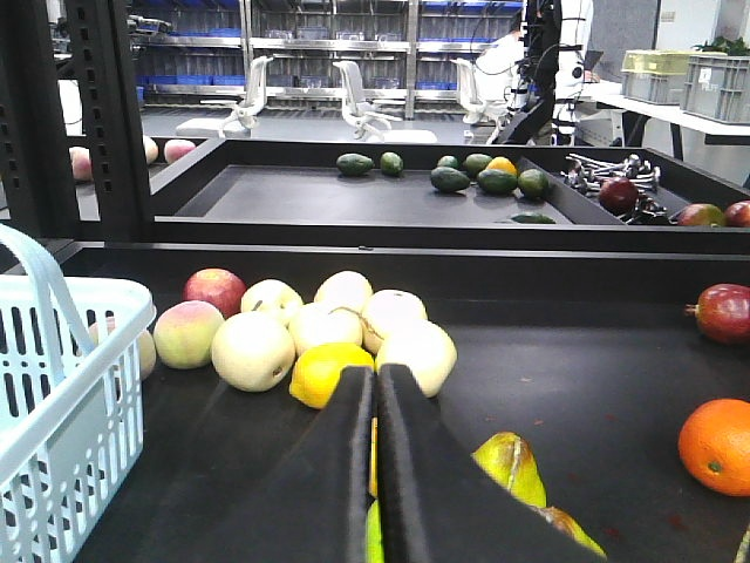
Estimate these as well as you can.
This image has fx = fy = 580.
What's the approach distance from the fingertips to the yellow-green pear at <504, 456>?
23.1 cm.
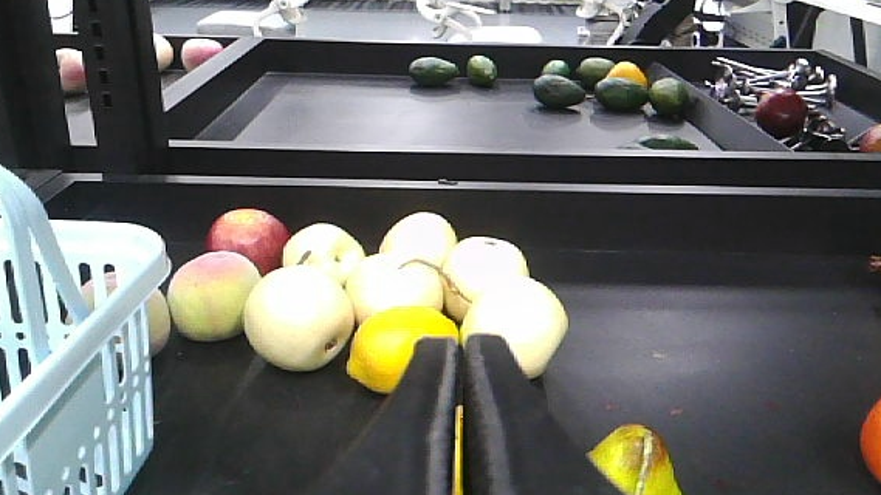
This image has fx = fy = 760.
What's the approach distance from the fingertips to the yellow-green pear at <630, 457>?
23.1 cm.
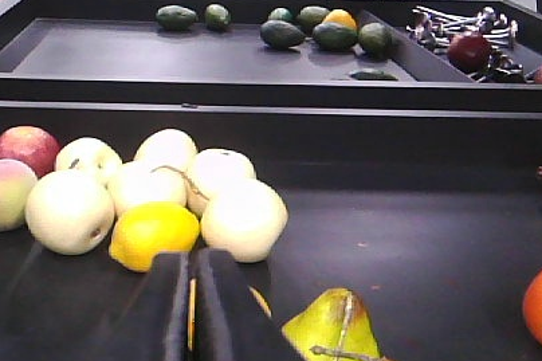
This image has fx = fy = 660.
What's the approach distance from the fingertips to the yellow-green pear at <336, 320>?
26.9 cm.
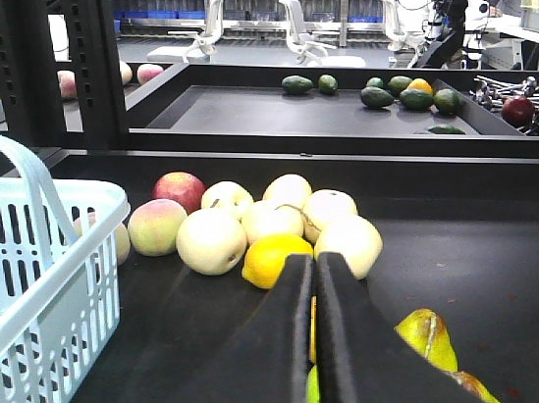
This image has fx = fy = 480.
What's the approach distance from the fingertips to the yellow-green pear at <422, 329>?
23.0 cm.
